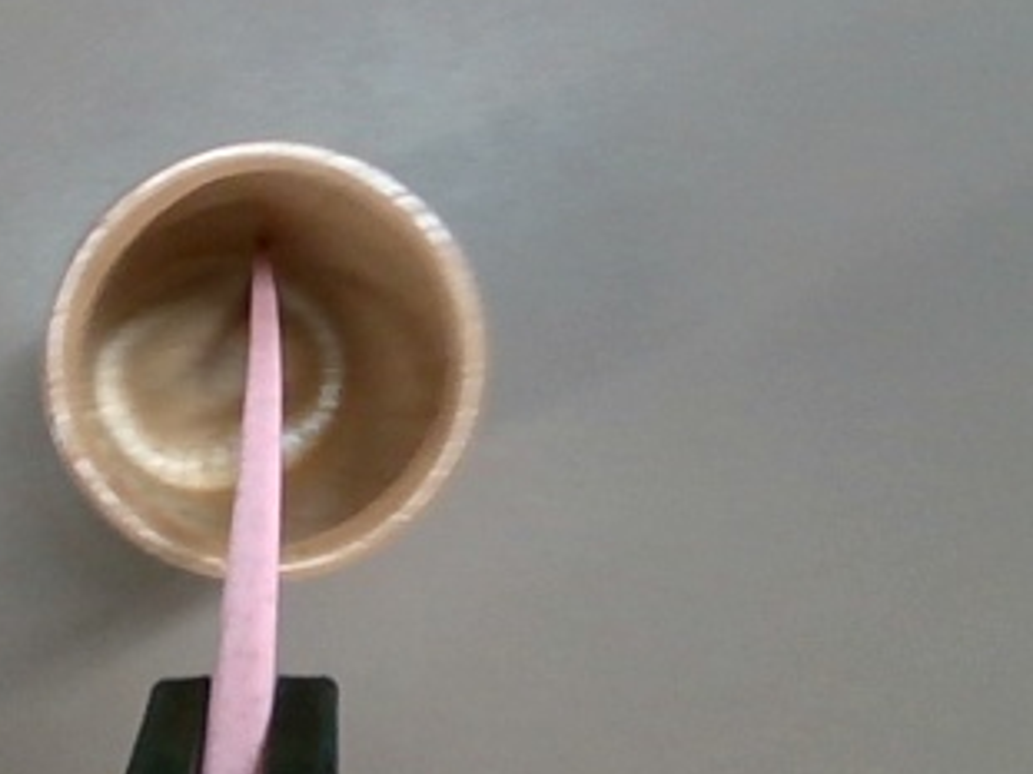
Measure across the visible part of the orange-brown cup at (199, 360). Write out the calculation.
Real span: about 8.6 cm
Edge pixels: (44, 360), (486, 360)
Span in pixels = 486 - 44 = 442 px
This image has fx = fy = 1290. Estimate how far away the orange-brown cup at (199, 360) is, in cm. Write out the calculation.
Distance from the camera = focal length * real span / span in pixels = 1290 * 8.6 / 442 = 25.1 cm
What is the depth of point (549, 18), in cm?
36.7
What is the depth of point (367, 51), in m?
0.358
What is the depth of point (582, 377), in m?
0.361
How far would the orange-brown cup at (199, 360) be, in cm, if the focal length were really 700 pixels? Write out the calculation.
Distance from the camera = focal length * real span / span in pixels = 700 * 8.6 / 442 = 13.6 cm
